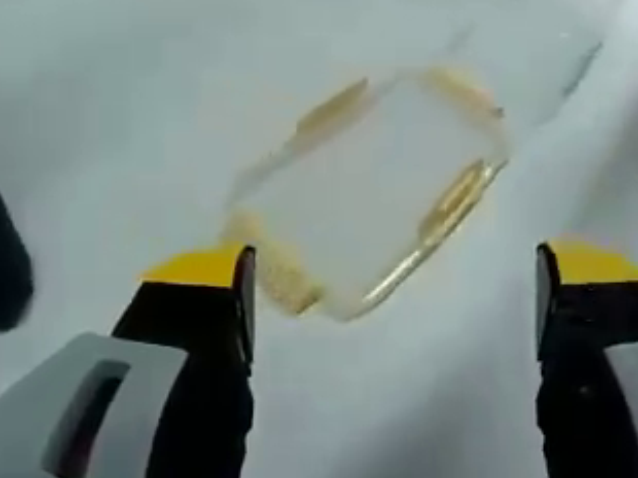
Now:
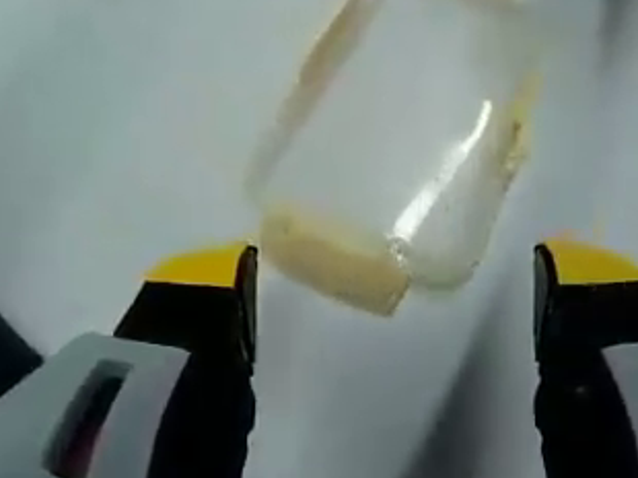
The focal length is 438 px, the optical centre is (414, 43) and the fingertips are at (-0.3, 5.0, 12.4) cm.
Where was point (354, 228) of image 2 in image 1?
[296, 248]
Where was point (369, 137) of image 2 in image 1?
[336, 189]
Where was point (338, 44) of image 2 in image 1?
[337, 117]
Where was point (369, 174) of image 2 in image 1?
[324, 218]
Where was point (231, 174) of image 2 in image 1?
[213, 193]
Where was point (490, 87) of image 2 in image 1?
[445, 181]
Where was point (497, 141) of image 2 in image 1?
[429, 221]
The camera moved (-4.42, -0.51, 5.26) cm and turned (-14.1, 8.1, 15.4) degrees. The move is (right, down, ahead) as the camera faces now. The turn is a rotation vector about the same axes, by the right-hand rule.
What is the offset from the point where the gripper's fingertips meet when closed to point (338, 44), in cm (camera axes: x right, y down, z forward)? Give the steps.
Same point in image 1: (337, 117)
Lens distortion: small
With the camera's turn undone = (337, 117) rotated by (14.1, -8.1, -15.4) degrees = (282, 37)
Parallax in x = 282 − 338 = -56 px
Pixels from centre = 282 − 414 = -132 px
Depth = (focal length × move right − pixels from centre × move ahead) / parallax = (438 × (-4.42) − (-132) × 5.26) / (-56) = (-1935.96 − (-694.32)) / (-56) = -1241.64 / (-56) = 22.2 cm
Right of the camera = (x − centre x) × depth / focal length = (338 − 414) × 22.2 / 438 = -3.9 cm
Down from the camera = (y − centre y) × depth / focal length = (44 − 43) × 22.2 / 438 = 0.1 cm
From the fingertips = (right, down, depth) − fingertips = (-3.9, 0.1, 22.2) − (-0.3, 5.0, 12.4) = (-3.6, -4.9, 9.8) cm
Would closing now pinch that exact spot? no
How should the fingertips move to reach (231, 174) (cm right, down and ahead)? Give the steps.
Same point in image 1: (213, 193)
Lens distortion: too large to triangulate
Depth by eye ≈ 17.8 cm
Right of the camera ≈ -8.2 cm
Down from the camera ≈ 5.8 cm
From the fingertips = (right, down, depth) − fingertips = (-8.2, 5.8, 17.8) − (-0.3, 5.0, 12.4) = (-7.9, 0.8, 5.4) cm
Would closing now pinch that exact spot? no
